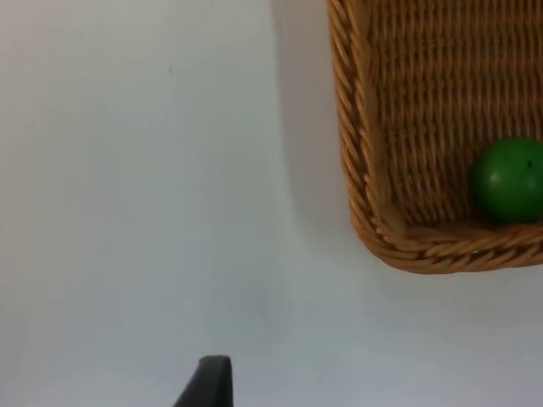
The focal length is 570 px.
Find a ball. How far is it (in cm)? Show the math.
Pixel: (509, 180)
Endpoints: (507, 138), (507, 222)
Span in the image = 222 - 138 = 84 px
True span: about 4.2 cm
Distance = focal length * true span / span in the image = 570 * 4.2 / 84 = 28.5 cm
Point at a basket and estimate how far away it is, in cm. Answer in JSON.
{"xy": [357, 141], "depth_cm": 27.5}
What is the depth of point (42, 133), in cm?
33.3
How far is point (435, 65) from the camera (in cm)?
33.3
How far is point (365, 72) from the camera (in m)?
0.284
